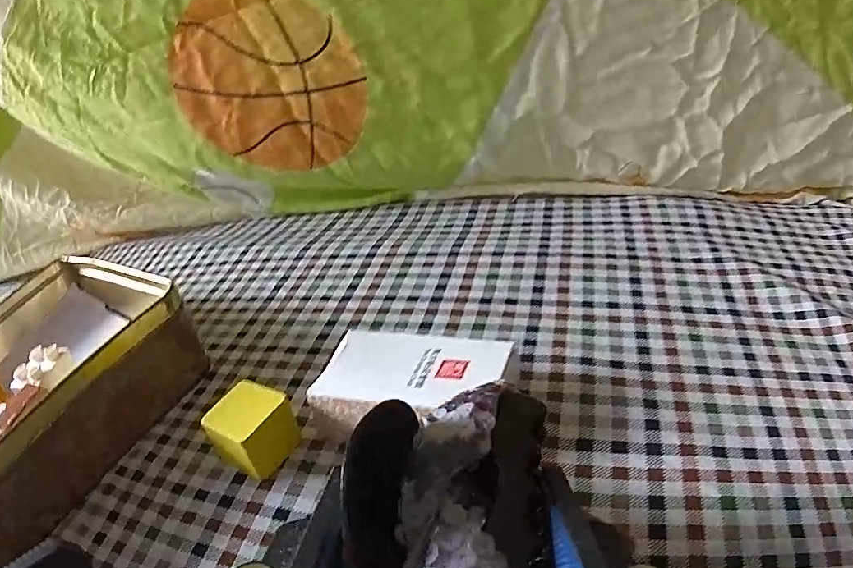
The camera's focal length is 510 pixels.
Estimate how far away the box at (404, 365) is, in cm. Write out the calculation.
Actual size: about 8.4 cm
Endpoints: (306, 392), (507, 339)
Size in the image = sqrt((507 - 306)^2 + (392 - 339)^2) = 208 px
Depth = focal length * actual size / size in the image = 510 * 8.4 / 208 = 20.6 cm
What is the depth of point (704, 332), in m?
0.230
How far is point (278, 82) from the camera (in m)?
0.311
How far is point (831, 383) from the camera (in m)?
0.187
